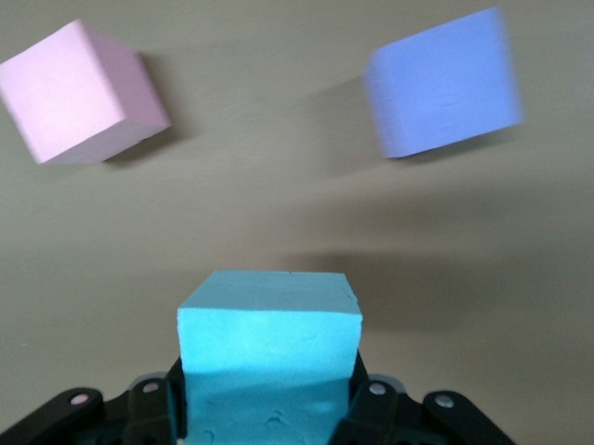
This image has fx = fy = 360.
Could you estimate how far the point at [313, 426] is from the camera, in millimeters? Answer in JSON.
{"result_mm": 128}
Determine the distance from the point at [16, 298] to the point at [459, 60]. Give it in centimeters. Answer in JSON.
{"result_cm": 38.0}
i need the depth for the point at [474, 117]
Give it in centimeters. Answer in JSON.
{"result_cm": 19.5}
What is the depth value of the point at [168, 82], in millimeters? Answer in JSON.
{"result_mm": 263}
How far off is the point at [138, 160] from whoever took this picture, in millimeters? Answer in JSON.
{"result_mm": 275}
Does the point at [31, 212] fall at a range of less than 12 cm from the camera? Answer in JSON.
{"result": false}
